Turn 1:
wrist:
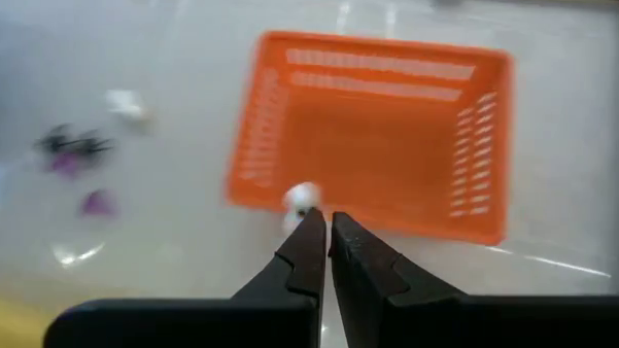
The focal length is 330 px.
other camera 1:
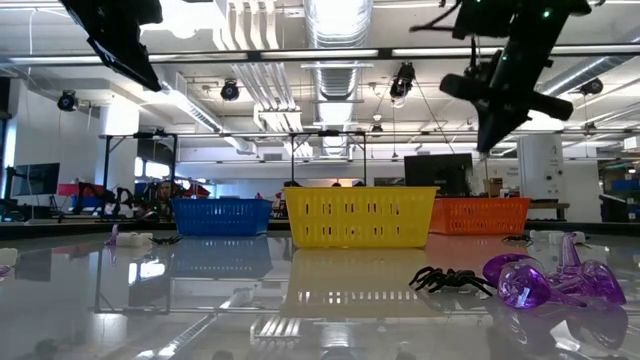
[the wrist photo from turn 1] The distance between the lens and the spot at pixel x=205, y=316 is 34 mm.
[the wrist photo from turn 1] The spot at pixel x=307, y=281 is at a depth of 64 mm.
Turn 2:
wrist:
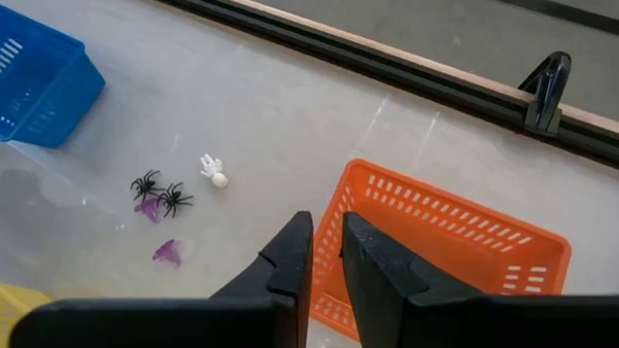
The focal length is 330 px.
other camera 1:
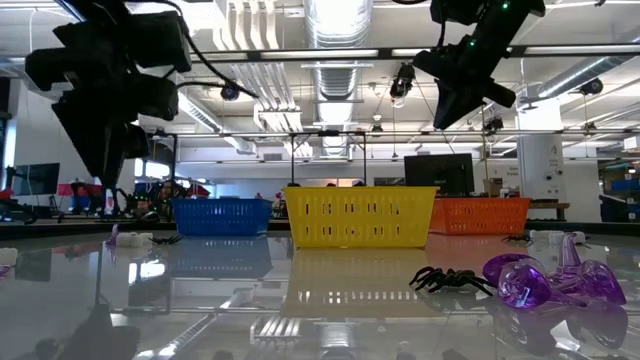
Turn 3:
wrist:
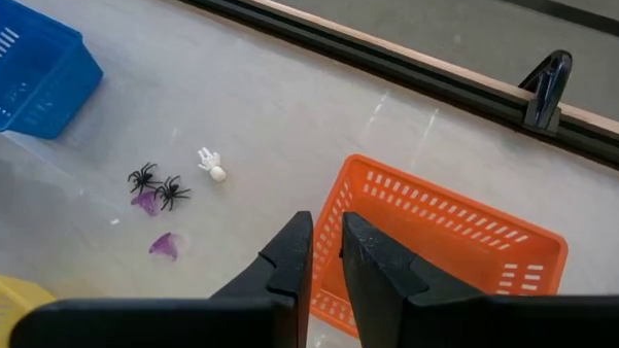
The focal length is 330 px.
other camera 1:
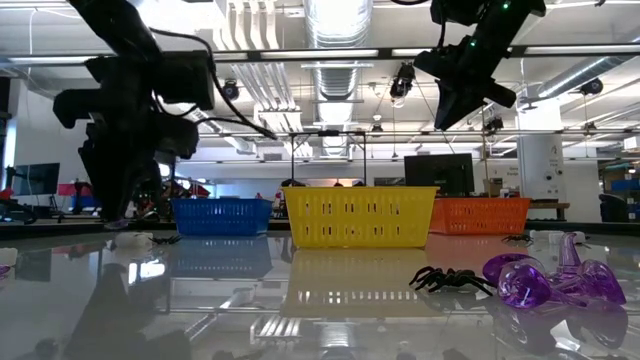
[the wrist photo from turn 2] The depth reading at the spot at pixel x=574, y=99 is 1188 mm.
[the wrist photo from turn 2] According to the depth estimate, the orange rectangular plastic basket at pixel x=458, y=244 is 272 mm from the camera.
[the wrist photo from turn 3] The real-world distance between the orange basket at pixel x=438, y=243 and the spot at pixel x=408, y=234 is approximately 24 mm.
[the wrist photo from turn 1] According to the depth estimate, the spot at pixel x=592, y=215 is 226 mm from the camera.
